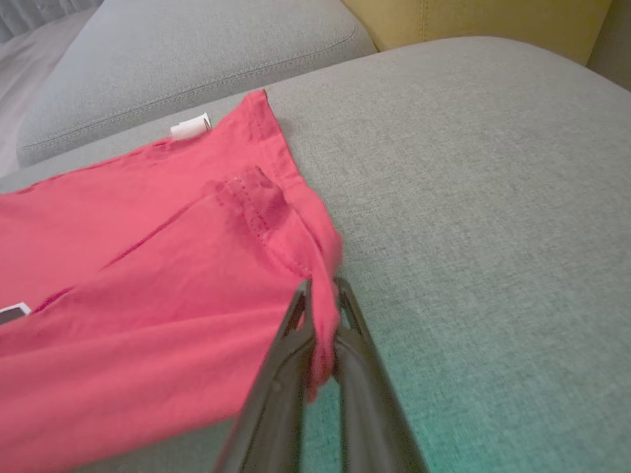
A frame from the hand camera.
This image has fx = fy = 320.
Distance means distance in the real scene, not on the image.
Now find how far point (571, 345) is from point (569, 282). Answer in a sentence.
The real-world distance between point (569, 282) and point (571, 345) is approximately 29 millimetres.
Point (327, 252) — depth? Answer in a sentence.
The estimated depth of point (327, 252) from the camera is 135 millimetres.
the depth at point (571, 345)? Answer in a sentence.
From where the picture was taken, point (571, 345) is about 118 millimetres away.
